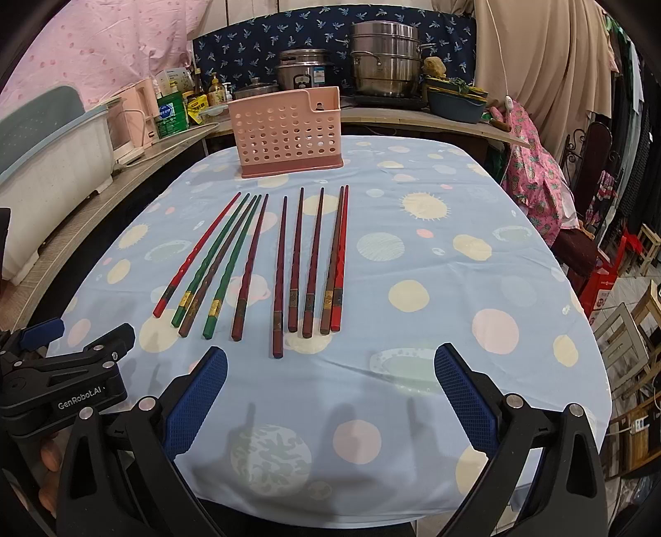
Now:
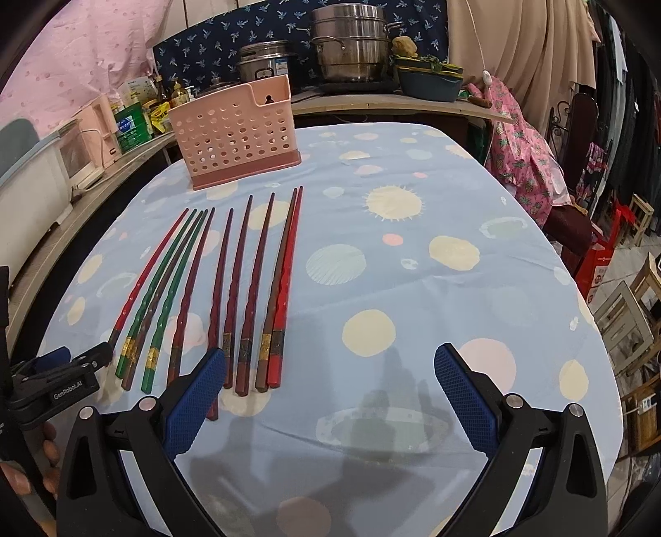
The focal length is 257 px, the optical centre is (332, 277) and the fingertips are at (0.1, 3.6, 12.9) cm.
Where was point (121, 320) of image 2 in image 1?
[177, 278]
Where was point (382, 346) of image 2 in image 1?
[420, 306]
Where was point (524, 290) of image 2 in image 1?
[527, 280]
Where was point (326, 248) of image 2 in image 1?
[372, 235]
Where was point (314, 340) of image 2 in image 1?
[366, 298]
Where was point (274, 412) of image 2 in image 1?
[334, 350]
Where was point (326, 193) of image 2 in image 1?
[369, 193]
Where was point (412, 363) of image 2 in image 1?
[442, 320]
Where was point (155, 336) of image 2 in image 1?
[219, 290]
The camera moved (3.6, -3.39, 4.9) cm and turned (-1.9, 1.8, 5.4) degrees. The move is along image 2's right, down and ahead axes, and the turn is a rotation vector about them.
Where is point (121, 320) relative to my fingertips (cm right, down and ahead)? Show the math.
Match in image 1: (177, 278)
Lens distortion: too large to triangulate
Depth ≈ 19.2 cm
Right of the camera ≈ -21.5 cm
Down from the camera ≈ 4.4 cm
Offset = (right, down, depth) - fingertips = (-21.5, 4.4, 19.2) - (0.1, 3.6, 12.9) = (-21.6, 0.8, 6.3) cm
If I closed now, would that point be between the fingertips? no
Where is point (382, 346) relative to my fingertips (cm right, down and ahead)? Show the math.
Match in image 1: (420, 306)
Lens distortion: small
Without the rotation = (420, 306) rotated by (1.9, -1.8, -5.4) degrees = (413, 289)
Shift in y = 289 - 346 = -57 px
Pixels from centre = 289 - 277 = 12 px
Depth = (focal length * move down - pixels from centre * move ahead) / shift = (257 * (-3.39) - 12 * 4.9) / (-57) = (-871.23 - 58.8) / (-57) = -930.03 / (-57) = 16.3 cm
Right of the camera ≈ 3.3 cm
Down from the camera ≈ 4.6 cm
Offset = (right, down, depth) - fingertips = (3.3, 4.6, 16.3) - (0.1, 3.6, 12.9) = (3.2, 1.0, 3.4) cm
If I closed now, would that point be between the fingertips? no
